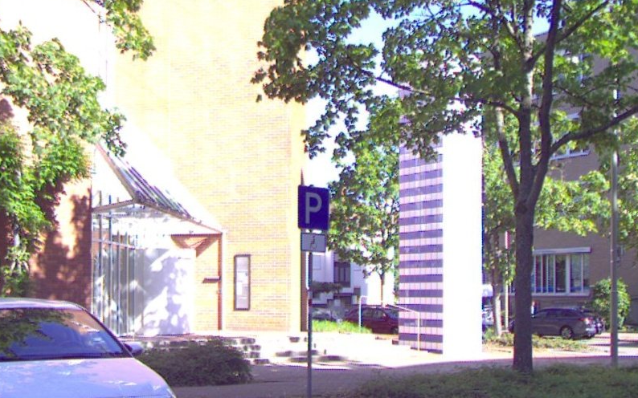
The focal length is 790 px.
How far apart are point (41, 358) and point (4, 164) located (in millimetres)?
10842

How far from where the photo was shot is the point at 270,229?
967 inches

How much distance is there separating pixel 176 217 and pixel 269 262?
3.69 meters

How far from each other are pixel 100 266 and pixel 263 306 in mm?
5464

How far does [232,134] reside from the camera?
2490 centimetres

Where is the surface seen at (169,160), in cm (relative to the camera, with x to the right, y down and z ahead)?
(-478, -119, 2496)

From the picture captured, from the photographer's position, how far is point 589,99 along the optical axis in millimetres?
13391

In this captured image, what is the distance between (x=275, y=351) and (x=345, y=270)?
55.7 metres

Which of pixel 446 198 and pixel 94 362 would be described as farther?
pixel 446 198

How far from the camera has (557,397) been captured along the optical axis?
971cm

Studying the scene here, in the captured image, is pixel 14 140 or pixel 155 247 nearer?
pixel 14 140

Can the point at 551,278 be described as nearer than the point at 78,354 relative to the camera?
No

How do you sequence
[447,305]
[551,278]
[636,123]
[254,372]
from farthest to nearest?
[551,278], [636,123], [447,305], [254,372]

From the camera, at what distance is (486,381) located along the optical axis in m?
10.5

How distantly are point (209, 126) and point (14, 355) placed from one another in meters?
19.4

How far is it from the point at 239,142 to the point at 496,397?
1628 cm

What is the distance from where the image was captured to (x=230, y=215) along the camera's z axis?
24667 mm

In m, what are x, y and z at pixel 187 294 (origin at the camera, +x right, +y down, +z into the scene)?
(-3.72, 2.59, 22.08)

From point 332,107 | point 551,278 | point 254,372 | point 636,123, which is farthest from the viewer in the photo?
point 551,278

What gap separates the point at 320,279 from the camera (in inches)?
2449

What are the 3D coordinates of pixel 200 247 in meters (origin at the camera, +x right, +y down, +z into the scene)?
(-3.75, 1.46, 24.65)

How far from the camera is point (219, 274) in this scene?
960 inches

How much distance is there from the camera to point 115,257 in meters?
20.1
